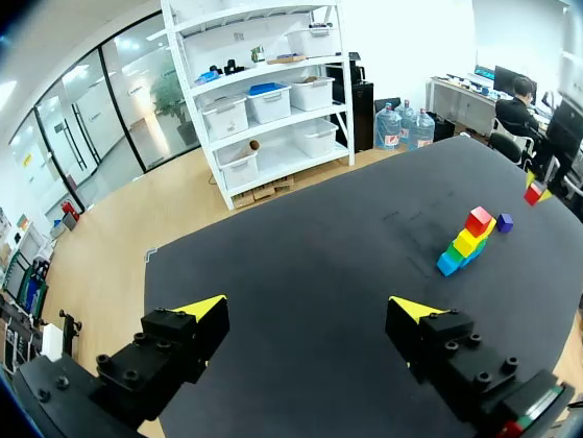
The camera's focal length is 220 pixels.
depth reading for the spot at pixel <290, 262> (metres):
0.38
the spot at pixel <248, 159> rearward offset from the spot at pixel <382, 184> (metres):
0.99
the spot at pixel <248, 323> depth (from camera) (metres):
0.30
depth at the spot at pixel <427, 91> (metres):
2.09
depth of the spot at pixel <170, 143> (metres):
2.62
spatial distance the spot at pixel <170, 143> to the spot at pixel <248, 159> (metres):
1.92
